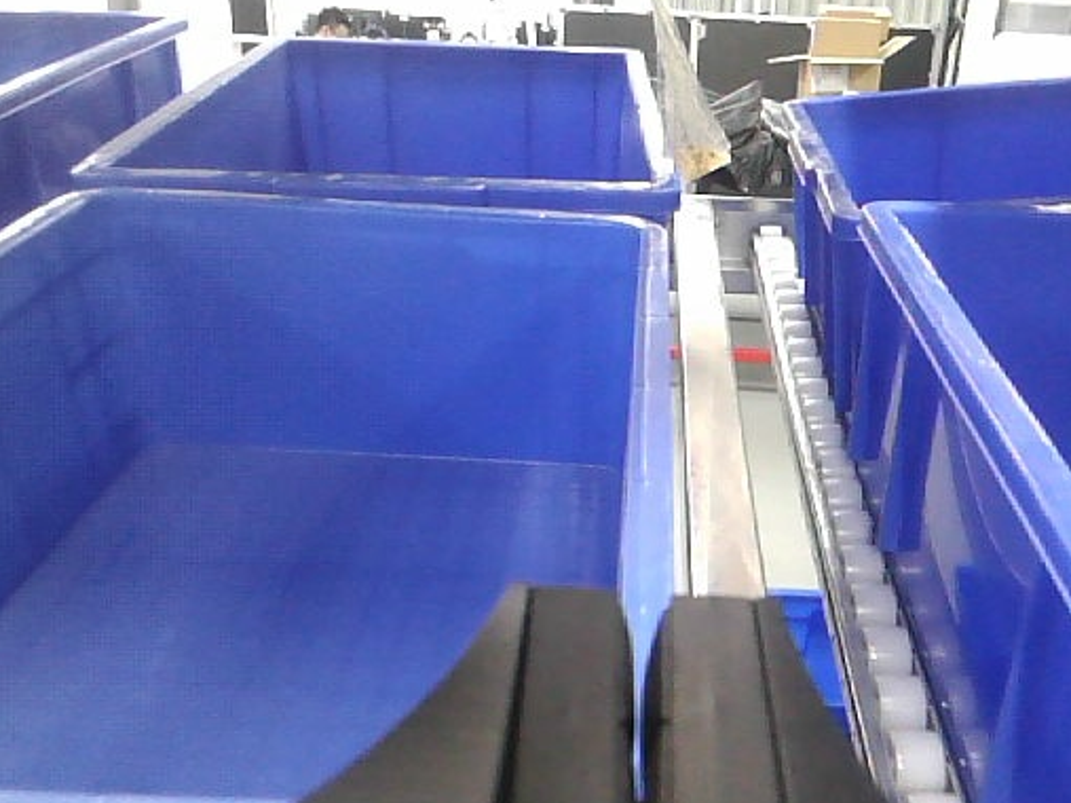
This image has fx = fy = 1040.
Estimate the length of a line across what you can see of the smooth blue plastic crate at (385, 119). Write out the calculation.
True size ~ 35.4 cm
Edges: (172, 106), (661, 137)
Apparent size = sqrt((661 - 172)**2 + (137 - 106)**2) = 490 px
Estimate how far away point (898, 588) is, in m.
0.575
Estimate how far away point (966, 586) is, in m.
0.455
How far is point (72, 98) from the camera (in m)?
0.862
